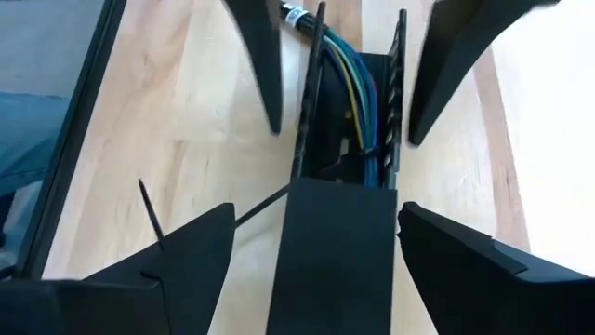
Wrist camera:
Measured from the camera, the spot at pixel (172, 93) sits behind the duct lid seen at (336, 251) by 0.09 m.
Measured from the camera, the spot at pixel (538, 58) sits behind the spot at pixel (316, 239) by 0.09 m.
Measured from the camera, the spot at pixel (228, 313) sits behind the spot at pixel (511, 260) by 0.10 m.
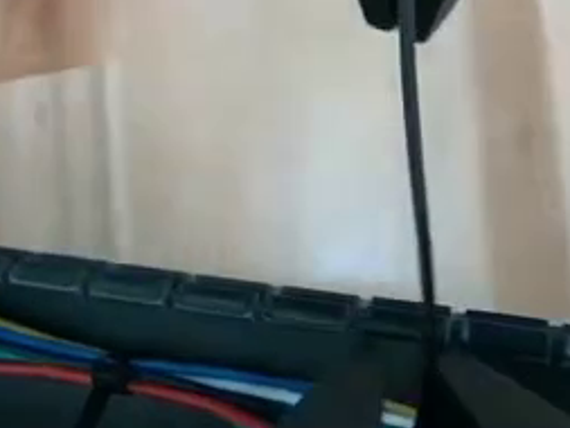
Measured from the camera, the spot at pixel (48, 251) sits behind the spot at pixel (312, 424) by 0.09 m.
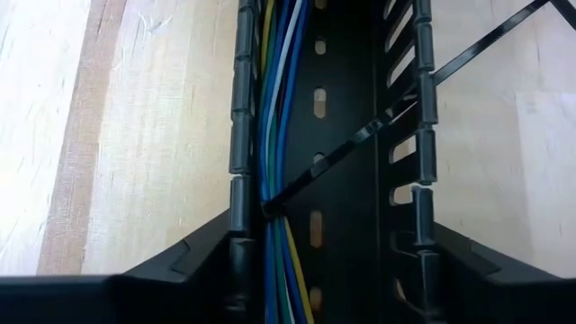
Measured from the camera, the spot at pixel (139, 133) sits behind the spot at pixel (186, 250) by 0.05 m.
